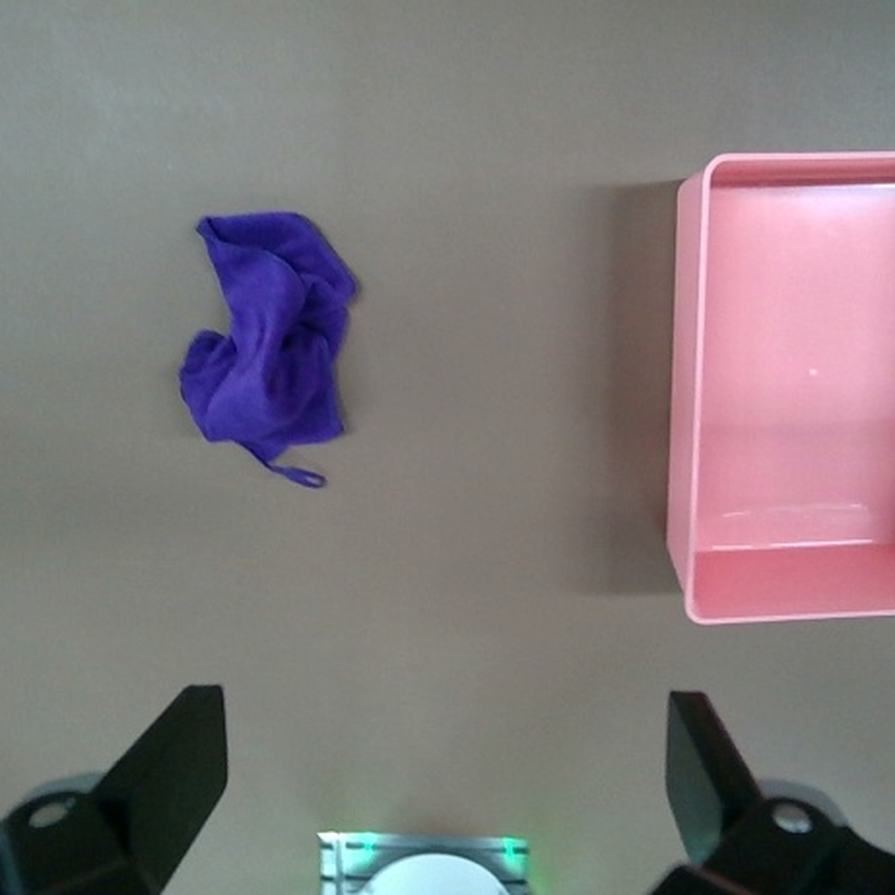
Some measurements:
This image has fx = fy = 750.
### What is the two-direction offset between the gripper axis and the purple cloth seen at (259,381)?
left by 6.1 in; up by 2.1 in

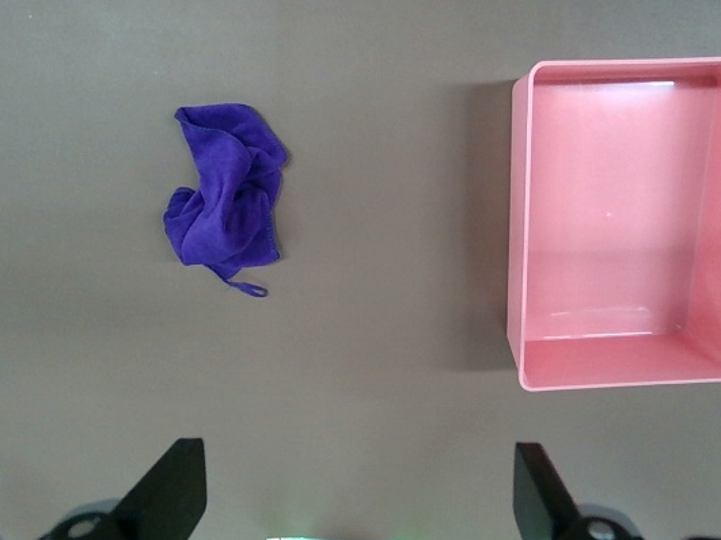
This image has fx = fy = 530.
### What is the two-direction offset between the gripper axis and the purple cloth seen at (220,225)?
left by 6.4 in; up by 2.1 in

